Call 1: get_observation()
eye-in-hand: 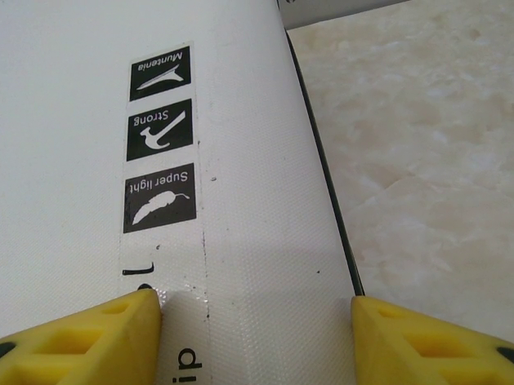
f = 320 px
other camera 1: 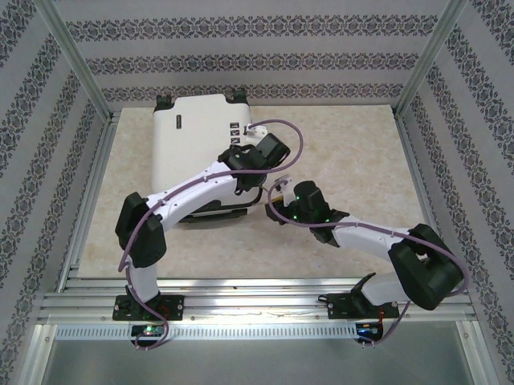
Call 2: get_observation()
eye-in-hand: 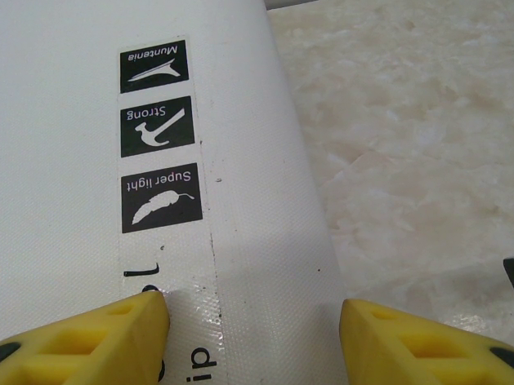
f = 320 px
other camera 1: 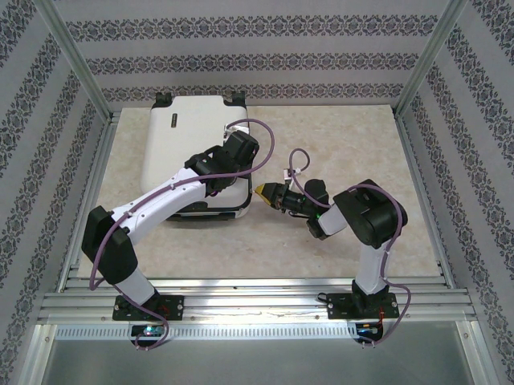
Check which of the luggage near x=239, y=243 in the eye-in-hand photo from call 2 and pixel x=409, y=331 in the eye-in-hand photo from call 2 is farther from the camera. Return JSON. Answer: {"answer": "luggage near x=239, y=243 in the eye-in-hand photo from call 2"}
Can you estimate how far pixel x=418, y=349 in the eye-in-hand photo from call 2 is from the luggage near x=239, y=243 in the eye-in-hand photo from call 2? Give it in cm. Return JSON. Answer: {"answer_cm": 6.3}
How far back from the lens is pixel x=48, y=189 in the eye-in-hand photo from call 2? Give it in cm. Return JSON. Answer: {"answer_cm": 13.0}
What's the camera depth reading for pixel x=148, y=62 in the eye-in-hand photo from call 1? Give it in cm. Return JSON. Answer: {"answer_cm": 14.2}
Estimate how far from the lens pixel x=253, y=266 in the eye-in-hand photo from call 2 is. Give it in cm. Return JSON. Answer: {"answer_cm": 11.2}
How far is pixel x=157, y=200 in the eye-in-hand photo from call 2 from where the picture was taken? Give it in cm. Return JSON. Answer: {"answer_cm": 12.3}
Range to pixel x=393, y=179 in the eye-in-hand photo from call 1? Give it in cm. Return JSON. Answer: {"answer_cm": 31.7}
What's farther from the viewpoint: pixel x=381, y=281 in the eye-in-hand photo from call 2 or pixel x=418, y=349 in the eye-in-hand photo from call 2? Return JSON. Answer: {"answer": "pixel x=381, y=281 in the eye-in-hand photo from call 2"}
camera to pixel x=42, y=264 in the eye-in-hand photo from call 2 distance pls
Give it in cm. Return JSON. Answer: {"answer_cm": 11.8}
